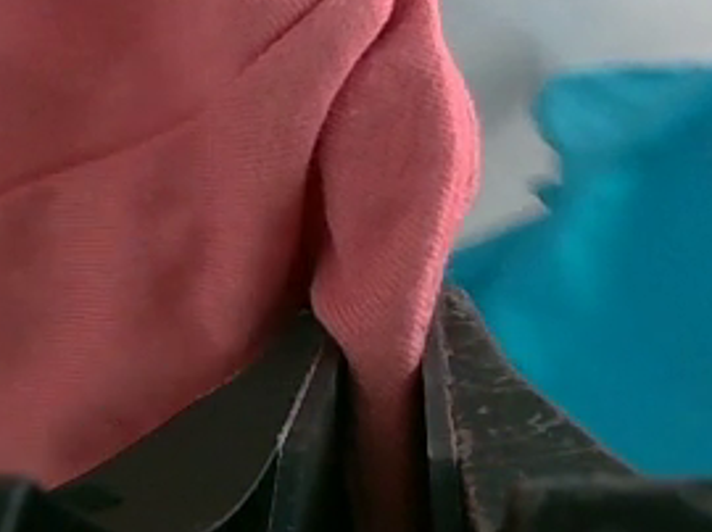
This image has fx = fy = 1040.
(1) the spot at pixel <125, 138> further than 70 millimetres from cam
Reply YES or NO.
Solution: YES
(2) Looking at this photo, is the spot at pixel <671, 459> or the spot at pixel <212, 454> farther from where the picture was taken? Use a full sentence.
Solution: Of the spot at pixel <671, 459> and the spot at pixel <212, 454>, the camera is farther from the spot at pixel <671, 459>.
(3) Find the real distance, not the image one, between the spot at pixel <61, 385> and the spot at pixel <671, 459>. Use a full sentence.
Solution: The spot at pixel <61, 385> and the spot at pixel <671, 459> sit about 529 millimetres from each other.
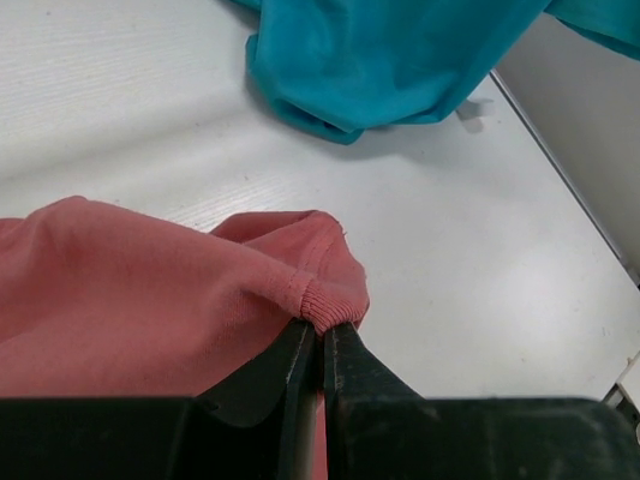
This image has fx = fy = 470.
(4) the spot at pixel <231, 414> further than 90 millimetres from cam
Reply YES or NO.
Solution: NO
(5) Looking at this photo, is the spot at pixel <574, 34> or the spot at pixel <551, 324> farther from where the picture was taken? Use a full sentence.
Solution: Of the spot at pixel <574, 34> and the spot at pixel <551, 324>, the camera is farther from the spot at pixel <574, 34>.
(6) Find the real distance, not the image one, between the spot at pixel <557, 287> and the spot at pixel <109, 216>. Use a full sentence.
Solution: The spot at pixel <557, 287> and the spot at pixel <109, 216> sit about 451 millimetres from each other.
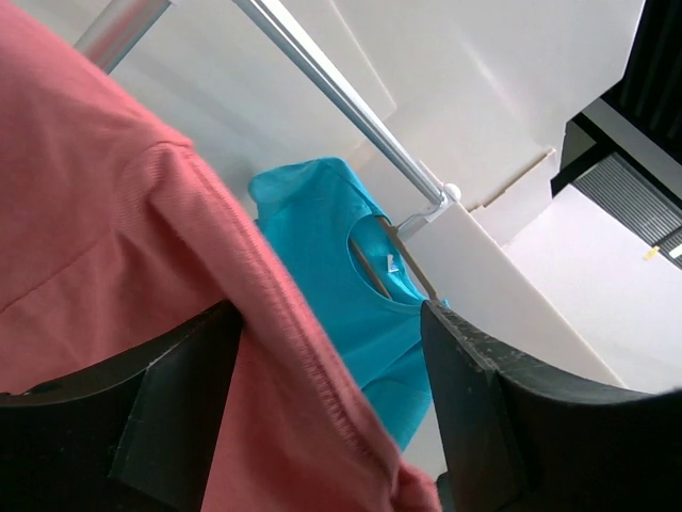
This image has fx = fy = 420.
(7) the spot at pixel <270, 175> further than 310 millimetres from cam
Reply YES or NO.
Solution: YES
(8) Looking at this photo, is the spot at pixel <498, 374> or the spot at pixel <433, 102> farther from where the picture was taken? Use a full sentence.
Solution: Of the spot at pixel <498, 374> and the spot at pixel <433, 102>, the camera is farther from the spot at pixel <433, 102>.
(9) Find the real distance, not the image one, between the spot at pixel <345, 30> and the spot at pixel <416, 424>. Use a full sentence.
Solution: The spot at pixel <345, 30> and the spot at pixel <416, 424> sit about 586 millimetres from each other.
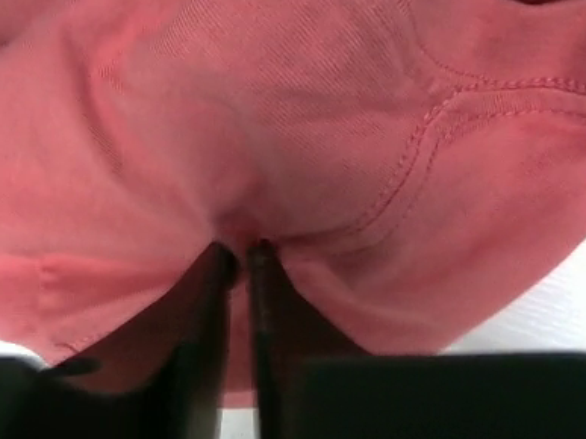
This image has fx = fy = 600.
(10) the spot at pixel <565, 109> further than 200 millimetres from cam
Reply YES or NO.
Solution: NO
(11) Looking at this photo, is the spot at pixel <155, 32> or the spot at pixel <73, 194> farther from where the picture was taken? Use a full sentence.
Solution: Of the spot at pixel <155, 32> and the spot at pixel <73, 194>, the camera is farther from the spot at pixel <73, 194>.
(12) Find the real distance, not the image one, between the spot at pixel <155, 224> and the spot at pixel <398, 159>. Use a full sentence.
Solution: The spot at pixel <155, 224> and the spot at pixel <398, 159> sit about 62 millimetres from each other.
